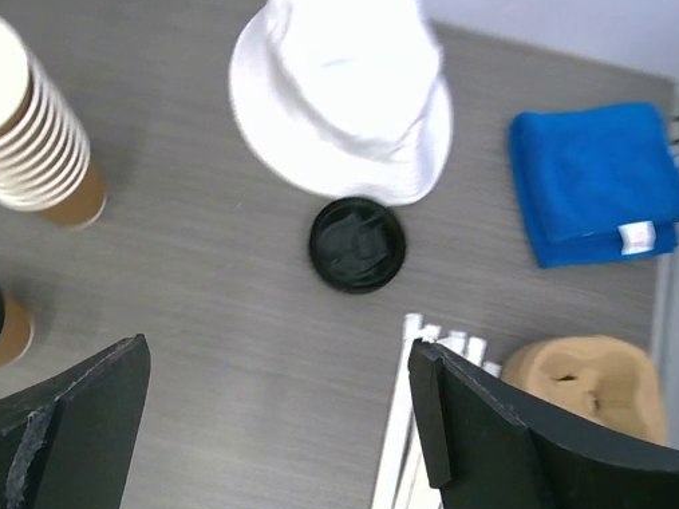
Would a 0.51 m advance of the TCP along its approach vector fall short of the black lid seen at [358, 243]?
No.
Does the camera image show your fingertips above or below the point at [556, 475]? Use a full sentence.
The fingertips appear above the point at [556, 475] in the camera image.
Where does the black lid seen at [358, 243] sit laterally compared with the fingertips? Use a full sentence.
Lining my fingers up with the black lid seen at [358, 243] takes a sideways move of 0.066 m to the right.
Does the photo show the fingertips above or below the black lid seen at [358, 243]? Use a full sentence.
In the photo, the fingertips are below the black lid seen at [358, 243].
